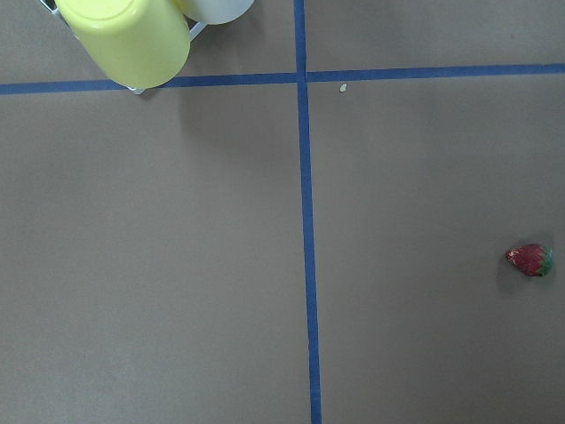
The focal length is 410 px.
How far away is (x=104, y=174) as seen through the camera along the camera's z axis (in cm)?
39.4

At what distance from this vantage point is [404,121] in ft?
1.303

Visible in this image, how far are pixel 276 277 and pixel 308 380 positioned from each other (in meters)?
0.103

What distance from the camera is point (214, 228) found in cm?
39.6

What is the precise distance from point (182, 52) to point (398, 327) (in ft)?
1.013

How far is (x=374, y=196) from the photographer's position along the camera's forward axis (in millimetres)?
397

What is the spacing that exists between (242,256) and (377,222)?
13.4 cm

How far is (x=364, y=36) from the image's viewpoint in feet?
1.300

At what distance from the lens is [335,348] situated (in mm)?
398

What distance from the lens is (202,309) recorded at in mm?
396

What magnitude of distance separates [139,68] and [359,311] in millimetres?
283

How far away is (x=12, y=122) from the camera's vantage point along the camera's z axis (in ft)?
1.290

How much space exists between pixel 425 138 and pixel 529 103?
10.7cm

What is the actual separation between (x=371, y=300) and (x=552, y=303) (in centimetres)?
17.6

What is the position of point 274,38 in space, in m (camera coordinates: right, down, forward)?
(-0.007, -0.165, 0.395)

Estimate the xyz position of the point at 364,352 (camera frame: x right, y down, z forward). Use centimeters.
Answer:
(7.9, 13.5, 39.8)

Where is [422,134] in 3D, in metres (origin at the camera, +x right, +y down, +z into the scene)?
(0.134, -0.074, 0.397)

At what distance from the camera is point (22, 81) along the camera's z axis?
39.3 centimetres
